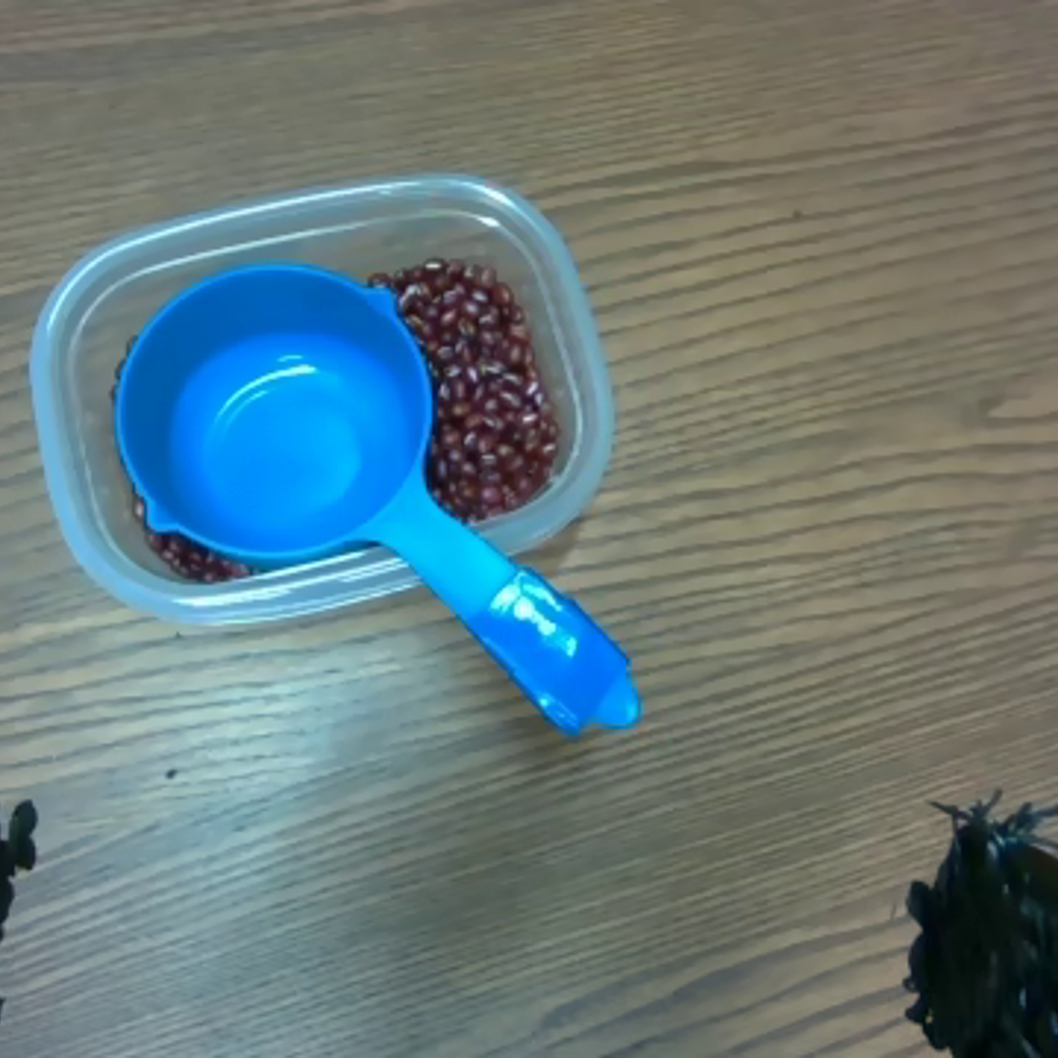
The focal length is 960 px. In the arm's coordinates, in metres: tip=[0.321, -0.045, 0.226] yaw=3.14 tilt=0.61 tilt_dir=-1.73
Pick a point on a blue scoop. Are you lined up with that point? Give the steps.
Blue scoop: pixel (271, 380)
Where the gripper would land if lowered straight down: (402, 746)
Gap right in the image ≈ -0.045 m
Gap up in the image ≈ 0.117 m
Image right, in the arm's axes = (cos(yaw), sin(yaw)) = (cos(3.14), sin(3.14)) = (-1.000, 0.002)
Image up, in the arm's axes = (-sin(yaw), cos(yaw)) = (-0.002, -1.000)
Move = gap right × image right + gap up × image up = -0.045 × (-1.000, 0.002) + 0.117 × (-0.002, -1.000) = (0.045, -0.117) m
New position = tip + move = (0.321, -0.045) + (0.045, -0.117) = (0.366, -0.162) m
Distance to move = √(0.045² + (-0.117)²) = 0.125 m
Lined up (within 0.02 m)? 0.125 ≥ 0.02, so no
